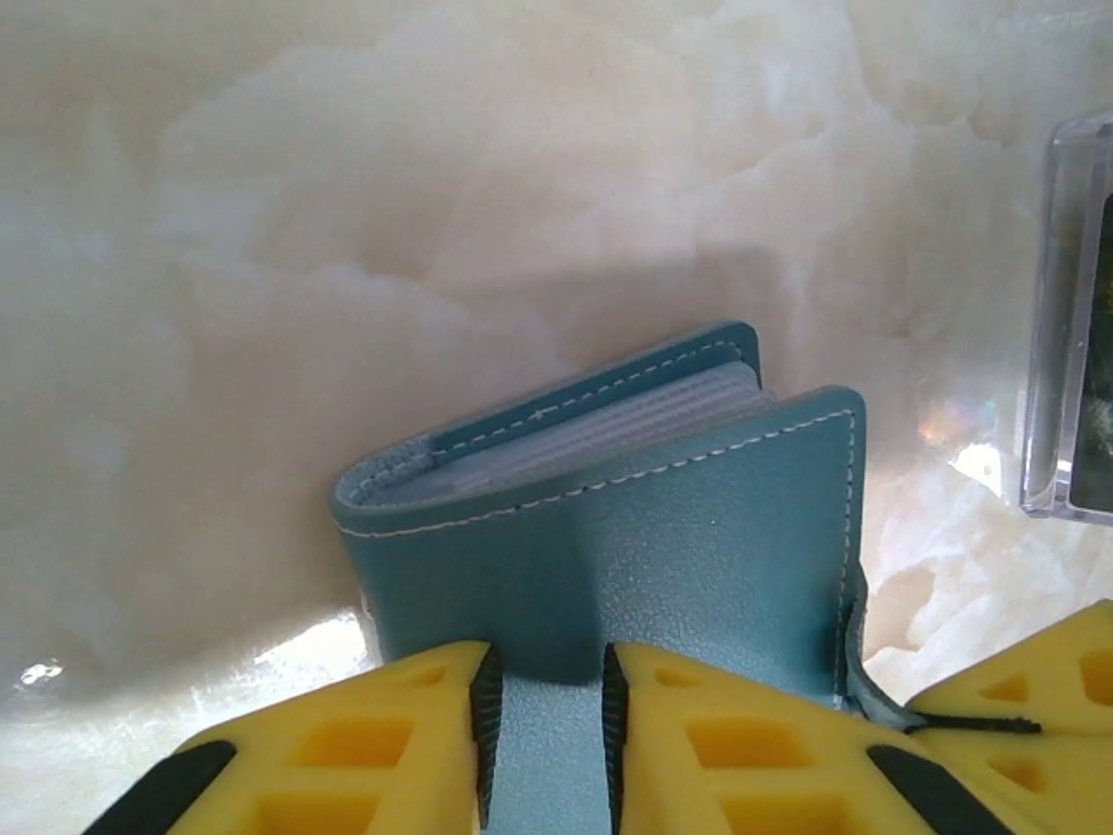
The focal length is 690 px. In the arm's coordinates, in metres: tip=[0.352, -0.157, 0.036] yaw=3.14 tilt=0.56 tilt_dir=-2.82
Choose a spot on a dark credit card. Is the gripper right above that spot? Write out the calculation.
Dark credit card: pixel (1096, 366)
Where the gripper would land: (548, 670)
Error right in the picture ≈ 0.161 m
Error up in the picture ≈ 0.025 m
Picture right, in the arm's axes = (cos(yaw), sin(yaw)) = (cos(3.14), sin(3.14)) = (-1.000, 0.002)
Picture up, in the arm's axes = (-sin(yaw), cos(yaw)) = (-0.002, -1.000)
Move = error right × picture right + error up × picture up = 0.161 × (-1.000, 0.002) + 0.025 × (-0.002, -1.000) = (-0.161, -0.025) m
New position = tip + move = (0.352, -0.157) + (-0.161, -0.025) = (0.191, -0.182) m
Distance to move = √((-0.161)² + (-0.025)²) = 0.163 m
Lined up (within 0.02 m)? 0.163 ≥ 0.02, so no
